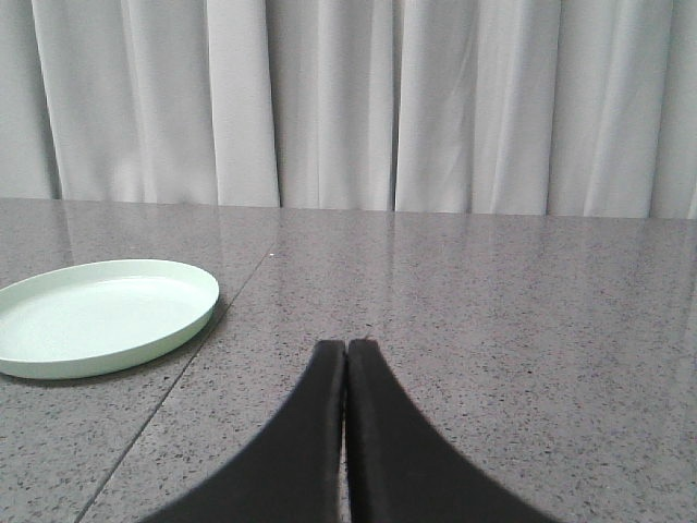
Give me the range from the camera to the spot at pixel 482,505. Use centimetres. Somewhere near 6.1 centimetres.
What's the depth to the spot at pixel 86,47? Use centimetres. Roughly 76.3 centimetres from the viewpoint.
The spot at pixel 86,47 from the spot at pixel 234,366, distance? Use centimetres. They're about 61.2 centimetres apart.
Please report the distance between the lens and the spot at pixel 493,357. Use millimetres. About 369 millimetres.
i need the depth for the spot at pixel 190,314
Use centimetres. About 43.8 centimetres.
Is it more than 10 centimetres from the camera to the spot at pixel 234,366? yes
